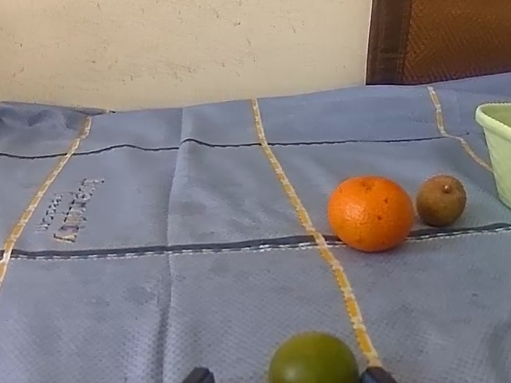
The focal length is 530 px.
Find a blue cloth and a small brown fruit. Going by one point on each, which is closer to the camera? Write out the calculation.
Blue cloth: at (141, 266), depth ≈ 23.3 cm
Small brown fruit: at (439, 198), depth ≈ 26.4 cm
Depths: 23.3 < 26.4
Closer to the camera: blue cloth
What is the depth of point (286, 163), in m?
0.351
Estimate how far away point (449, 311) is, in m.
0.210
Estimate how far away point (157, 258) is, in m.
0.240
